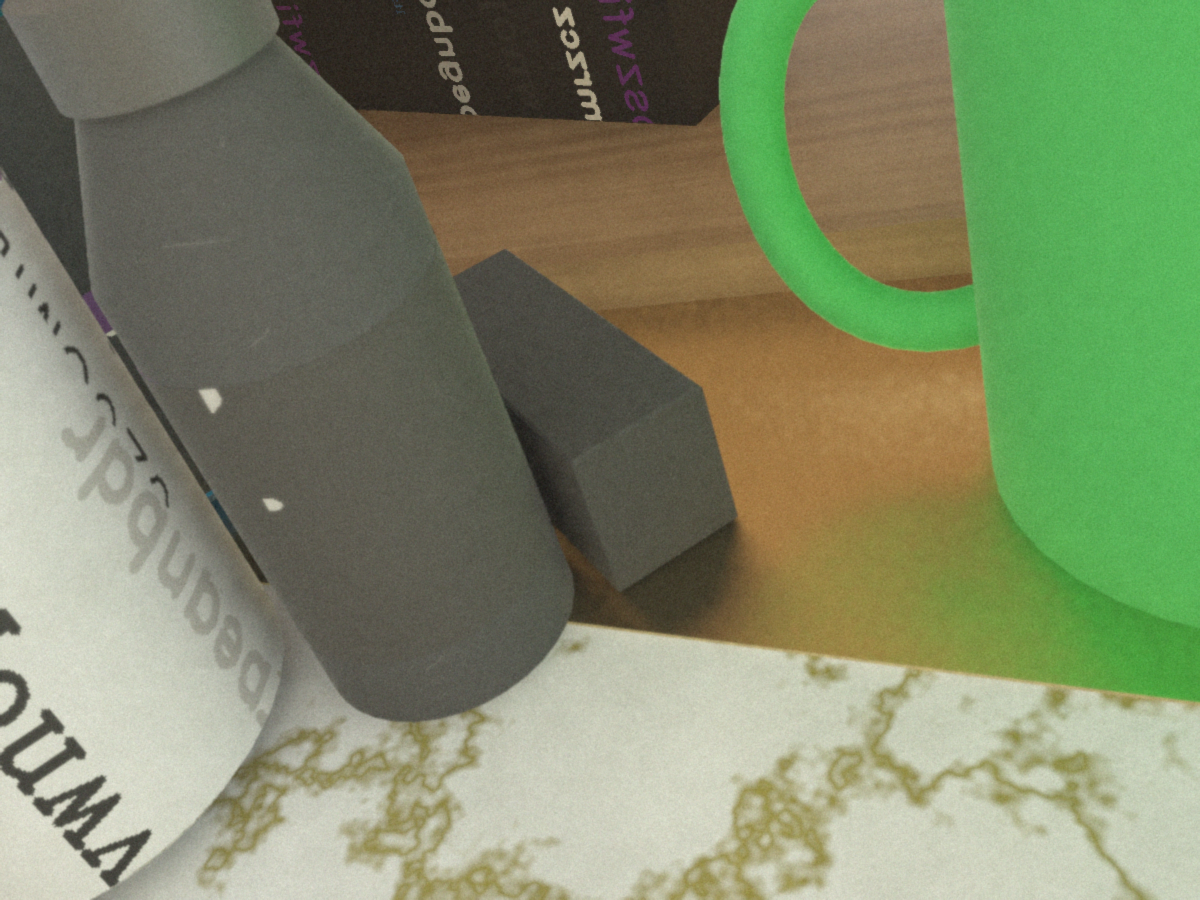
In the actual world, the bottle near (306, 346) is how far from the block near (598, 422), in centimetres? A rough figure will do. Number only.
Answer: 6
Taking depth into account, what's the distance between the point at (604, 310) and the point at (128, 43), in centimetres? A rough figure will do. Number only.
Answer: 16
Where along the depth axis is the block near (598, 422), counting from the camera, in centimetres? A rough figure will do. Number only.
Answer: 21
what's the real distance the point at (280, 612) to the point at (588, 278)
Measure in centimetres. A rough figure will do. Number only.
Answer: 10
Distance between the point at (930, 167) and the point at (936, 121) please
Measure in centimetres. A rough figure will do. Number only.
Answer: 2
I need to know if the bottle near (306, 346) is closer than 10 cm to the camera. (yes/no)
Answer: No.
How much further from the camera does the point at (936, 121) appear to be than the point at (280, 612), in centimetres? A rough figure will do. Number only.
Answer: 5
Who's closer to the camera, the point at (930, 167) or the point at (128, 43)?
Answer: point at (128, 43)
